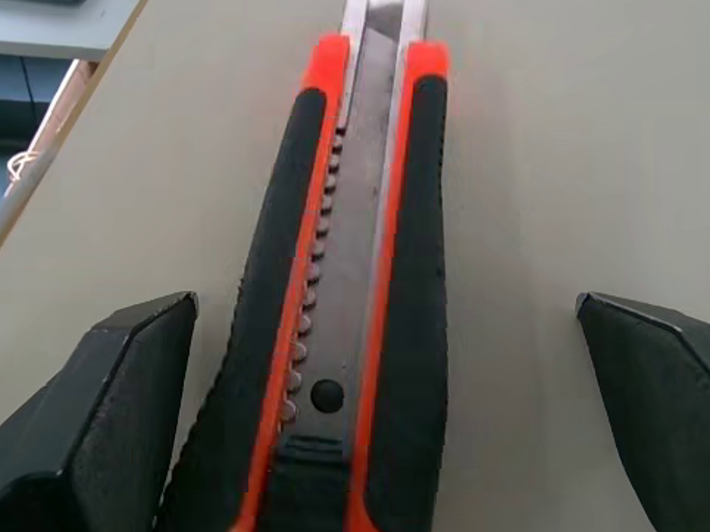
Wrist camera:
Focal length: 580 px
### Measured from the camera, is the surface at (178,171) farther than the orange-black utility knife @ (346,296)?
Yes

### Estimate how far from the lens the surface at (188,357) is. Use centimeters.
10.2 centimeters

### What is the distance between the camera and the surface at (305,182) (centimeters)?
10.0 centimeters

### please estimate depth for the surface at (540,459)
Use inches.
3.6 inches

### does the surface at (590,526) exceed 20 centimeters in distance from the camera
No

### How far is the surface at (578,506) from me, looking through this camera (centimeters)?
8.6 centimeters

